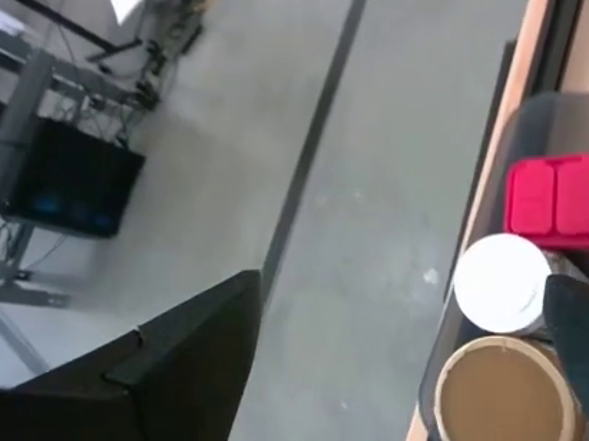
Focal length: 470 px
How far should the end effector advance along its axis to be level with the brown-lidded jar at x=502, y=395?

5.4 centimetres or so.

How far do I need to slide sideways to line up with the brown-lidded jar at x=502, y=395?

Should be 4.6 centimetres to the right.

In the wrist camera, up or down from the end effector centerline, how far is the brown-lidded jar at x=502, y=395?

Move 7.9 centimetres down.

